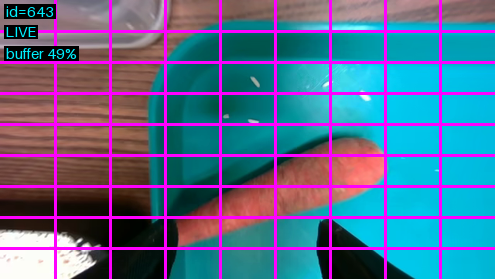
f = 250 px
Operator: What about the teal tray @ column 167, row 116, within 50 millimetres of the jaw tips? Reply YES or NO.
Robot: NO
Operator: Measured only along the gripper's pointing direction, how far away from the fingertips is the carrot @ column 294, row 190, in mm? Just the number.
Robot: 25
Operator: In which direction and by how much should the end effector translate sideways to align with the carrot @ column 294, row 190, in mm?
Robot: right 22
